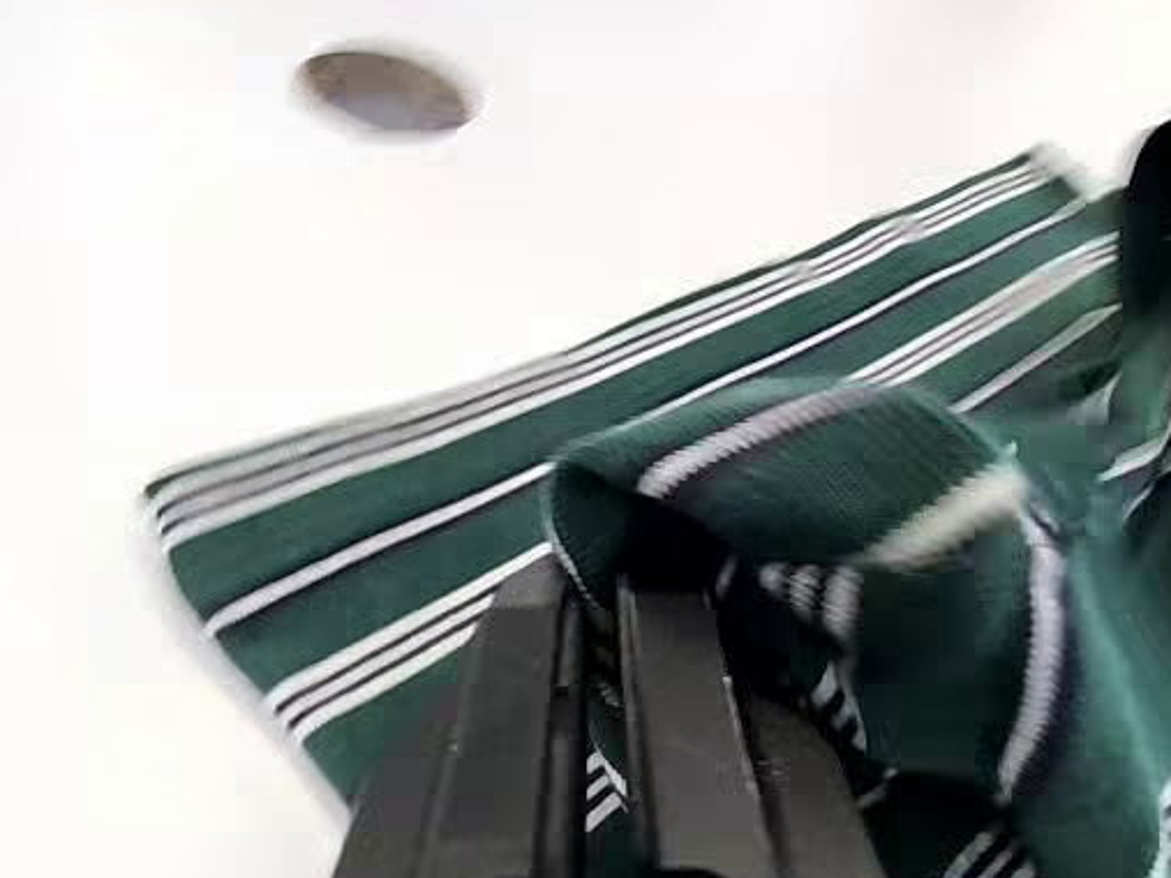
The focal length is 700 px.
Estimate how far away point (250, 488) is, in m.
0.148
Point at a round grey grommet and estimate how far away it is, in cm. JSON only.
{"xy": [389, 88], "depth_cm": 24.5}
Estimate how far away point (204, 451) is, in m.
0.151
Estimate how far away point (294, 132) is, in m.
0.220
